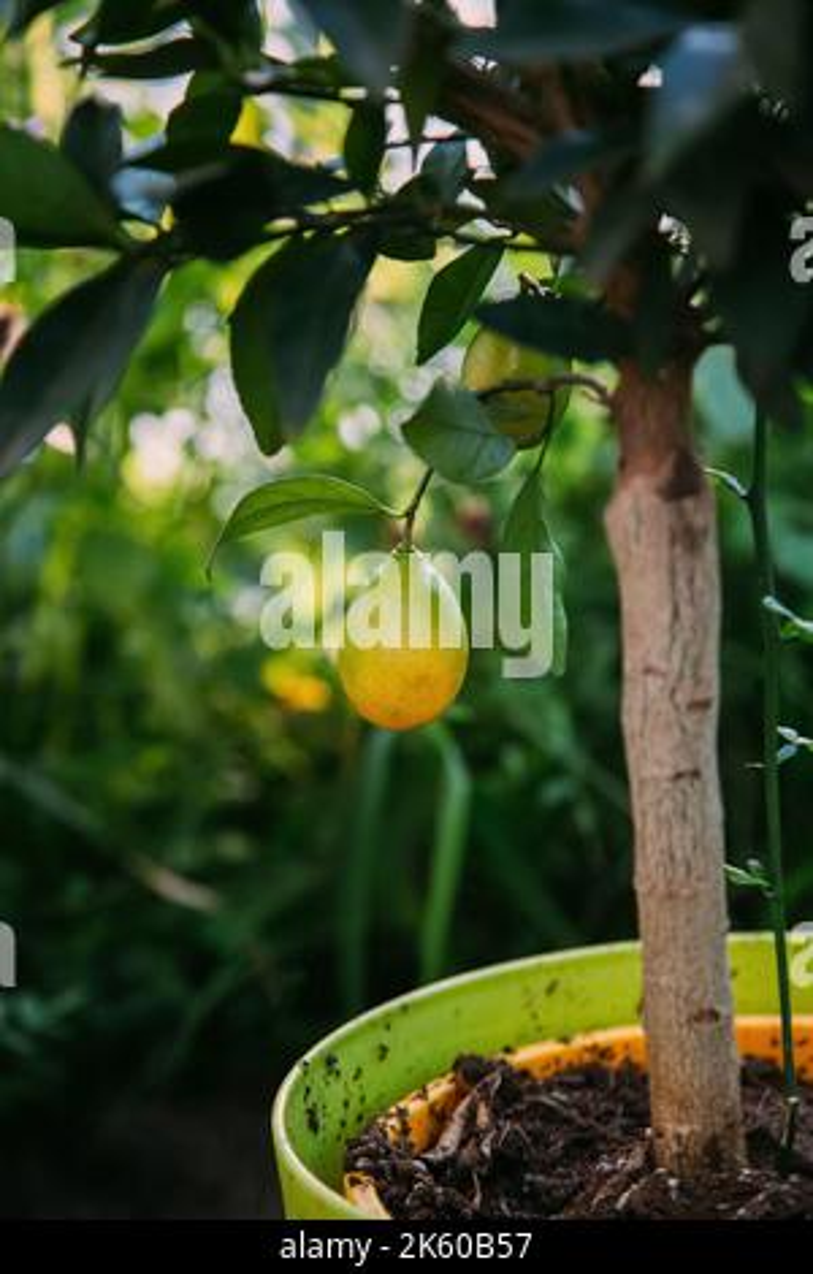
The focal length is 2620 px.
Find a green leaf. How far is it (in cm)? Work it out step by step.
Location: (294, 332)
Endpoints: (258, 443), (329, 239)
Size in the image = sqrt((329 - 258)^2 + (443 - 239)^2) = 216 px
True size: about 5.5 cm
Distance from the camera = focal length * true size / size in the image = 2620 * 5.5 / 216 = 66.7 cm
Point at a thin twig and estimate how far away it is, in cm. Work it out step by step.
Location: (773, 768)
Endpoints: (757, 416), (784, 1164)
Size in the image = sqrt((784 - 757)^2 + (1164 - 416)^2) = 748 px
True size: about 21.6 cm
Distance from the camera = focal length * true size / size in the image = 2620 * 21.6 / 748 = 75.7 cm
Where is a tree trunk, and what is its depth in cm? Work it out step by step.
Location: (673, 771)
Endpoints: (632, 364), (697, 1169)
Size in the image = sqrt((697 - 632)^2 + (1169 - 364)^2) = 808 px
True size: about 23.1 cm
Distance from the camera = focal length * true size / size in the image = 2620 * 23.1 / 808 = 74.9 cm
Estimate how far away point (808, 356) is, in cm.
64.5
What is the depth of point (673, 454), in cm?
73.2
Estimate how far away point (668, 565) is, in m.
0.734
